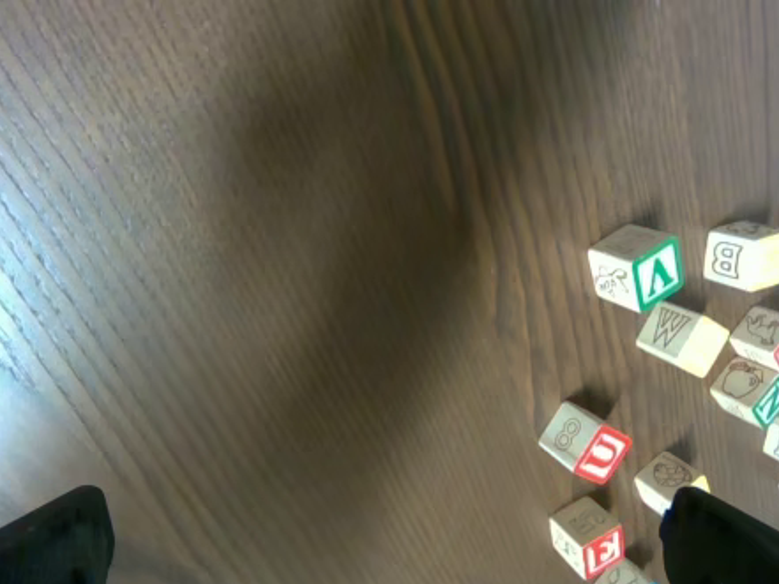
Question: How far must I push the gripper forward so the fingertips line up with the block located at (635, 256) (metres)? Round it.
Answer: 0.19 m

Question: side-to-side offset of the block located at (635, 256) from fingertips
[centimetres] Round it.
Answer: right by 12 cm

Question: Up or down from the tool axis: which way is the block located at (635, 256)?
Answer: down

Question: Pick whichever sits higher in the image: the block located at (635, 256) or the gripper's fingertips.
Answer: the block located at (635, 256)

